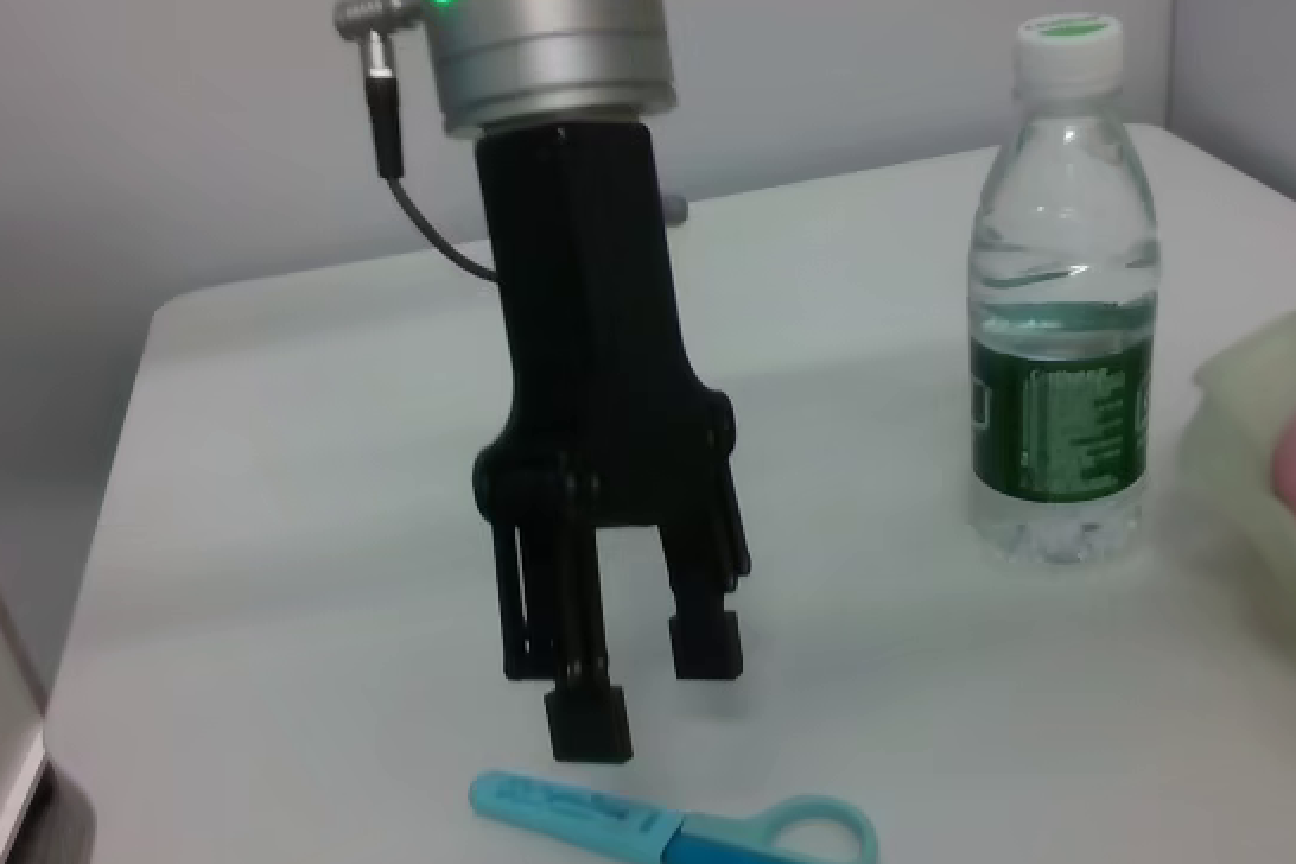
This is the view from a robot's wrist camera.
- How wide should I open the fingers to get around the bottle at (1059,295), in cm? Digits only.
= 5.9
